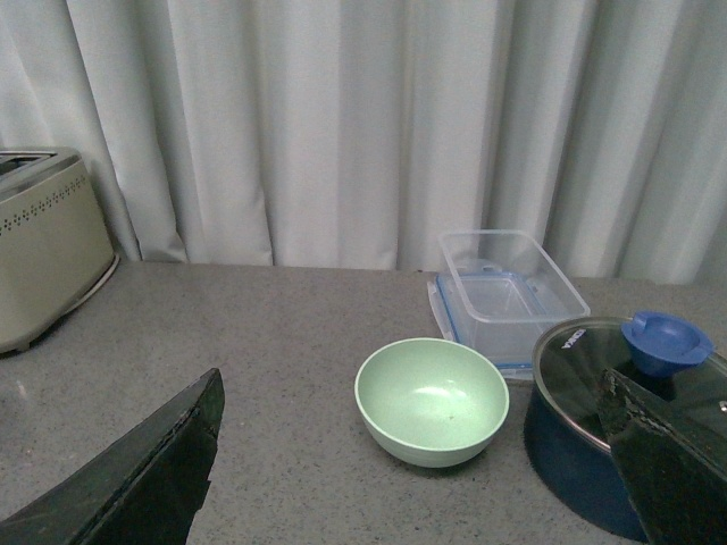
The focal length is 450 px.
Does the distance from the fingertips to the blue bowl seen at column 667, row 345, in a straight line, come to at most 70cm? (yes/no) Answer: Yes.
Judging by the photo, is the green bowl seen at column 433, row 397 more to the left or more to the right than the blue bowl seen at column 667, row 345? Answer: Left.
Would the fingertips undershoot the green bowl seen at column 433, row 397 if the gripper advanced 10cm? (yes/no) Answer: Yes.
